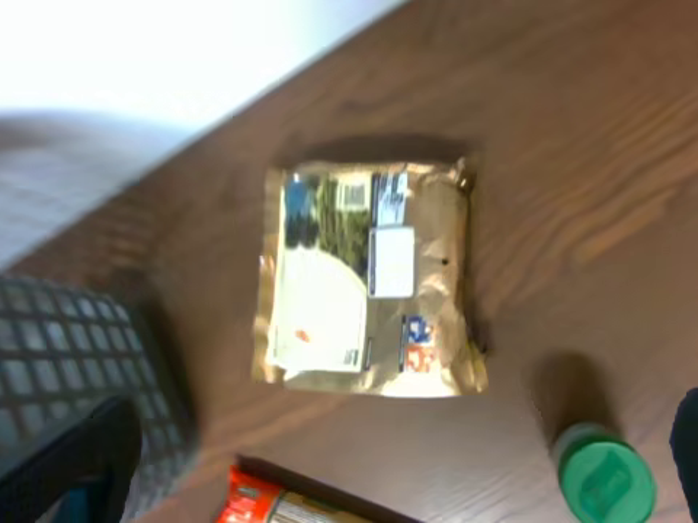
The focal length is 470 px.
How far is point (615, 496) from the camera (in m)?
0.342
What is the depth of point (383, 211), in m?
0.425
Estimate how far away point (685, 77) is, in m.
0.454
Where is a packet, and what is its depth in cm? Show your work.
Position in the image: (358, 321)
Endpoints: (369, 163), (369, 392)
Size in pixels = 392 - 163 = 229 px
Physical size: about 20.7 cm
Depth = focal length * physical size / size in pixels = 470 * 20.7 / 229 = 42.5 cm
